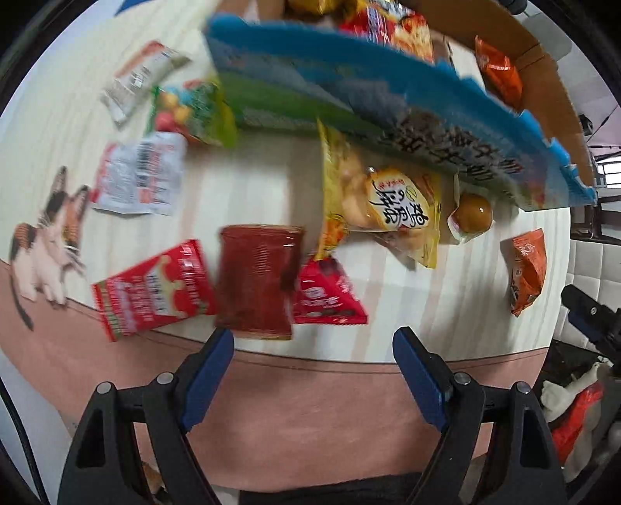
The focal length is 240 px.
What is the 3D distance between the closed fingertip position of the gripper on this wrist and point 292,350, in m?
0.065

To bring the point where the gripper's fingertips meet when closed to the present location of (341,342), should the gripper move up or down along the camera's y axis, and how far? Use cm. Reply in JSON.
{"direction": "down", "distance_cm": 3.0}

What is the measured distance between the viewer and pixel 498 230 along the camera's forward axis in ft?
0.660

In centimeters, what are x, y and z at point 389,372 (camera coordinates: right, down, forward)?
(6.9, 9.7, 18.7)

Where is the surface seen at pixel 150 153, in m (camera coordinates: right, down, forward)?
(-0.134, -0.090, 0.151)

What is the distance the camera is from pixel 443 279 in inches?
7.65

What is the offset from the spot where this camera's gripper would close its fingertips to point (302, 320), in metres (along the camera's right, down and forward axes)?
(-0.006, 0.008, 0.042)

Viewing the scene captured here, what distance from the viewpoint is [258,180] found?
16.8 cm

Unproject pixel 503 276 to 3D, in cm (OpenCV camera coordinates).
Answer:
(21.4, 1.6, 20.2)

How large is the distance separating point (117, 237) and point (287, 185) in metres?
0.157

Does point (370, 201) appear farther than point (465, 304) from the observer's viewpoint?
No

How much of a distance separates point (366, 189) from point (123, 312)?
0.223 m

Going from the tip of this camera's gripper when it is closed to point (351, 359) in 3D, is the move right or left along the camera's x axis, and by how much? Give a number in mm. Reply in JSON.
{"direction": "right", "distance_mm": 34}

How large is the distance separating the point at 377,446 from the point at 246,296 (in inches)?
8.12

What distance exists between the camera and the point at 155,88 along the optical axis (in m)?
0.143

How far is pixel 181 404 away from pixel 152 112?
0.746 feet

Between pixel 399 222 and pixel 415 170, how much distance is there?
0.062 meters

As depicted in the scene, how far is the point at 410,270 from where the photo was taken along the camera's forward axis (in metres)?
0.191

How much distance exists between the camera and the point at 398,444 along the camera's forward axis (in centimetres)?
19.2

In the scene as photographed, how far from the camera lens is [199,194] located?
16.3cm

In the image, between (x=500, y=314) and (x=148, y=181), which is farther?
(x=500, y=314)

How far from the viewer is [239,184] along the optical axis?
16.7 cm

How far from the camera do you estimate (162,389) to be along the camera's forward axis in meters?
0.056

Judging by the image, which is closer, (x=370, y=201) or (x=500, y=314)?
(x=370, y=201)

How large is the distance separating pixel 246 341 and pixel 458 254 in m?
0.204
